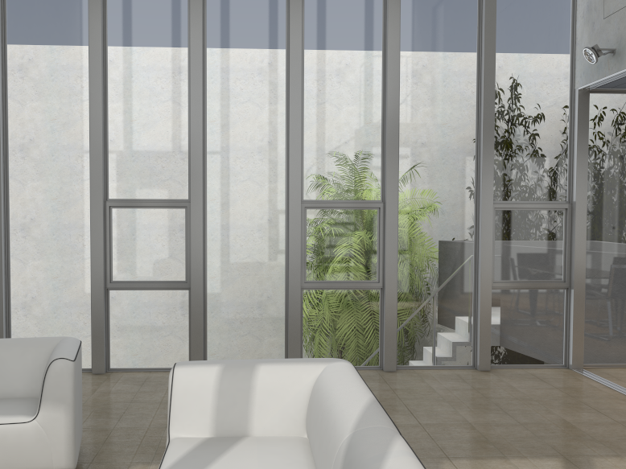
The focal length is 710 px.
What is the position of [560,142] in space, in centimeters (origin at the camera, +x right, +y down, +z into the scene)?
(239, -88, 699)

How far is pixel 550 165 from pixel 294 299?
2796mm

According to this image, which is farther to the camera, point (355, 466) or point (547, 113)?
point (547, 113)

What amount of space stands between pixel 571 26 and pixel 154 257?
14.9ft

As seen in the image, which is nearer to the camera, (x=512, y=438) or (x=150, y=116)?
(x=512, y=438)

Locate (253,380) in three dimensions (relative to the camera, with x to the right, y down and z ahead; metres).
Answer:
(-0.30, 0.74, 3.56)

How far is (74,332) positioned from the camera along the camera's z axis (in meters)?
6.64

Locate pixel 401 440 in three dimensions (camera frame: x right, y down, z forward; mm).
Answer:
(300, 696, 2403)

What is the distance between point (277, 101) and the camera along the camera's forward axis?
6752 mm

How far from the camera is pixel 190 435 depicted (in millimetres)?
3481

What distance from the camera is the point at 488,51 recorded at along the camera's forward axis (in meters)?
6.79

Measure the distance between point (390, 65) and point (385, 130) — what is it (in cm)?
60

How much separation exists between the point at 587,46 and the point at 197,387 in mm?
5089

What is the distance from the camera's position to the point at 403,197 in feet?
22.6

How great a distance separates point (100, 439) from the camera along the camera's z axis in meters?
4.60

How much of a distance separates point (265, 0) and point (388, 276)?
2.83 meters

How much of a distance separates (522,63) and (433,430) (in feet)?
12.5

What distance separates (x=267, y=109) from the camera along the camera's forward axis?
22.1 feet

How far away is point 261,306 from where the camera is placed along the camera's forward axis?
6.78 m

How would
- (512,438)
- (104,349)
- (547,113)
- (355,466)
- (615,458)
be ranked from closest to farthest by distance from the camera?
1. (355,466)
2. (615,458)
3. (512,438)
4. (104,349)
5. (547,113)

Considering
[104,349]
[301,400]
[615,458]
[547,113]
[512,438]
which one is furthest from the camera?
[547,113]

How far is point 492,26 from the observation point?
680 centimetres

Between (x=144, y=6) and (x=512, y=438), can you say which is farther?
(x=144, y=6)
